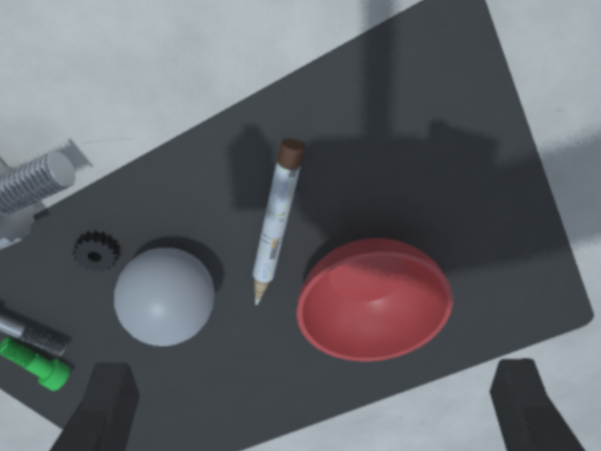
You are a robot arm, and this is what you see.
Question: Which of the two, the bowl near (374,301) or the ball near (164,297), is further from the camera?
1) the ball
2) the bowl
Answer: 2

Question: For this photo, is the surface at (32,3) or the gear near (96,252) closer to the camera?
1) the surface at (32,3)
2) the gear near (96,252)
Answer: 1

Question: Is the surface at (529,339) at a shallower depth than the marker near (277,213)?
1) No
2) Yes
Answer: 1

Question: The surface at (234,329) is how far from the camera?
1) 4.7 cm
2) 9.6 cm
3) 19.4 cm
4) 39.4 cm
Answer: 4

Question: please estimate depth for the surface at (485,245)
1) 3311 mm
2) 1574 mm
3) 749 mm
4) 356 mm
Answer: 4

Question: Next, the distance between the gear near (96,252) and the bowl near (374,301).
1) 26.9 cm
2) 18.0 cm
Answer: 2

